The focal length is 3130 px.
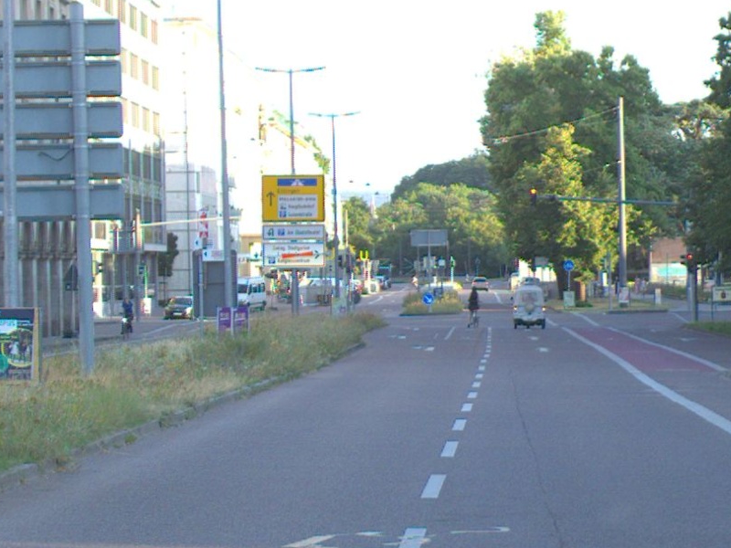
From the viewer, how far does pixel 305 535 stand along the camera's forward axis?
67.4 feet

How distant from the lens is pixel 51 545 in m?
19.5

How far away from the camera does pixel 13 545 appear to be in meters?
19.3

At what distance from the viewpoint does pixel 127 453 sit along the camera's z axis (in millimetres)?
28634

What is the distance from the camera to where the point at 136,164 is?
43684mm

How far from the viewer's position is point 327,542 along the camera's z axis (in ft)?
65.1

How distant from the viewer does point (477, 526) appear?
70.2 feet
